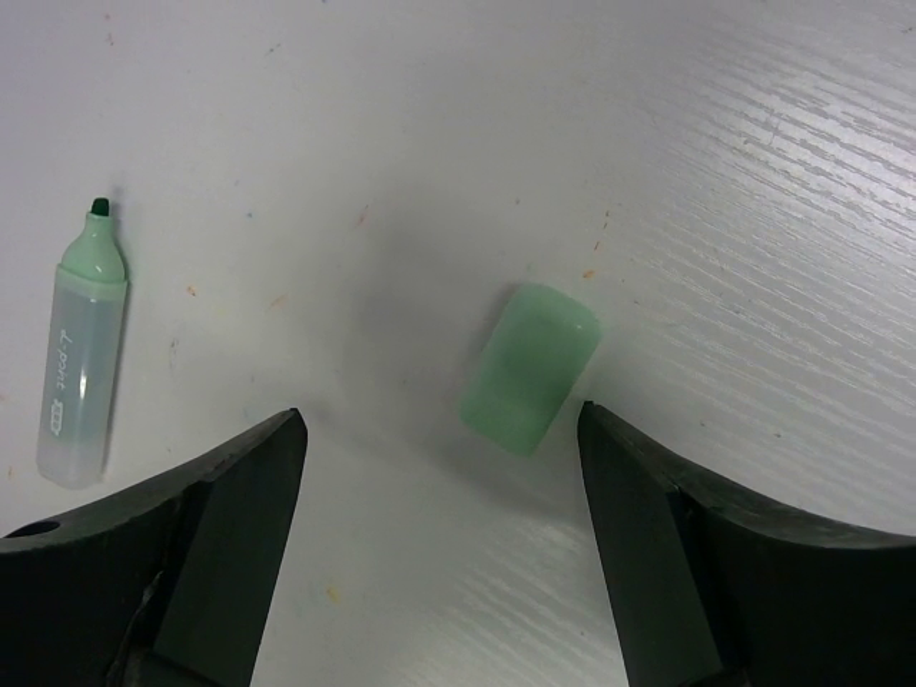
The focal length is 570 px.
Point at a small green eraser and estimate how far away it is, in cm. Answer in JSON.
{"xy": [541, 344], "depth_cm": 15.1}
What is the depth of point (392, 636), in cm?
18.2
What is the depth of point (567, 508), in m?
0.157
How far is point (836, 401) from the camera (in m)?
0.133
